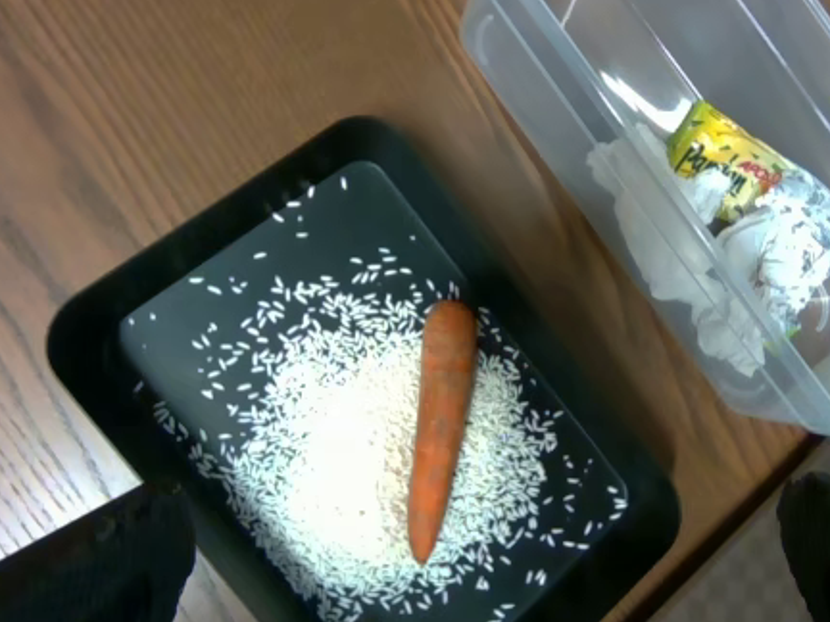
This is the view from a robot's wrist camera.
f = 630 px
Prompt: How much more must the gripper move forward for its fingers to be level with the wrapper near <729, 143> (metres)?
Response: Roughly 0.29 m

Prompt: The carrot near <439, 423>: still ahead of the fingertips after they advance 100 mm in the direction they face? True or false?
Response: True

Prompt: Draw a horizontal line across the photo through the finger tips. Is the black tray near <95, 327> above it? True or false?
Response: True

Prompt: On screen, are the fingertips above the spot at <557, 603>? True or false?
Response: True

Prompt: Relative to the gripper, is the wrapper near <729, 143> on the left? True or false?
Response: False

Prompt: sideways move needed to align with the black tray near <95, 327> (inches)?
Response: Left: 7 in

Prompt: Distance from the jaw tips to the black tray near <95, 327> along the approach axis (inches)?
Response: Roughly 7 in

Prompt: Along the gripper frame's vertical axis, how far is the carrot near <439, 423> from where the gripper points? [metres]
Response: Down: 0.12 m

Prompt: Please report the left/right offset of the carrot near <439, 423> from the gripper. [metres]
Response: Left: 0.02 m

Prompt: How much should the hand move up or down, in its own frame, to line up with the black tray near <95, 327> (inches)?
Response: Down: 3 in

